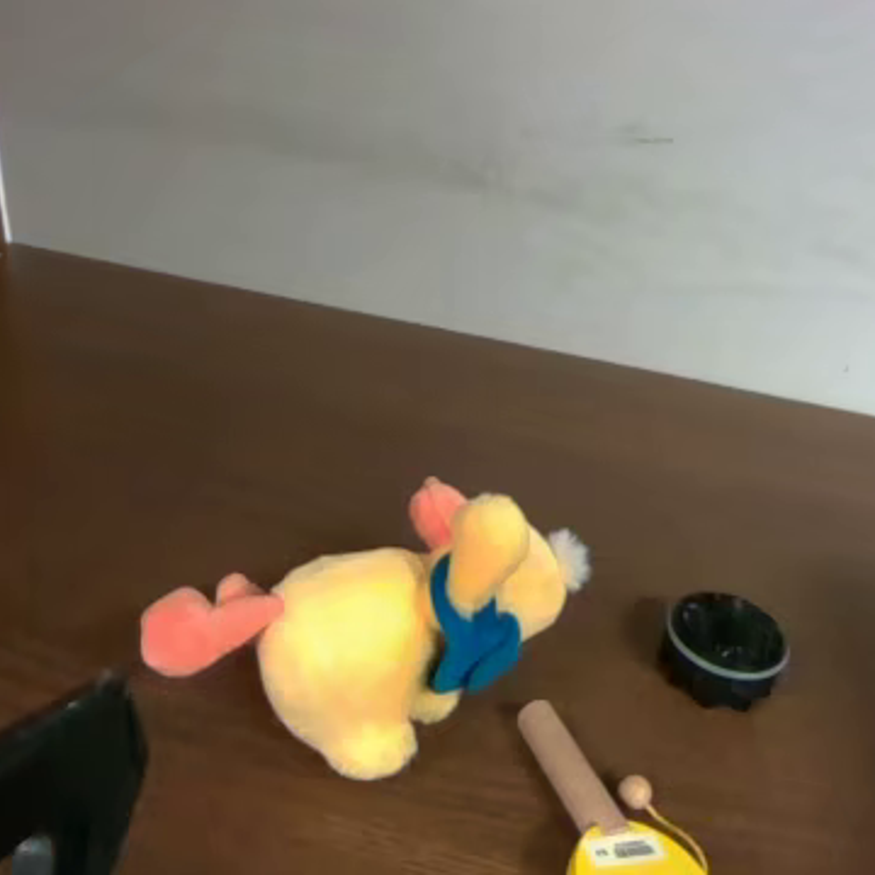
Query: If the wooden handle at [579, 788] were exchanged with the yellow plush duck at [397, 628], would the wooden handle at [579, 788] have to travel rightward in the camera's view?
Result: no
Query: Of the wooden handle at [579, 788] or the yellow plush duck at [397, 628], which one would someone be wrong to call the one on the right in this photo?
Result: the yellow plush duck
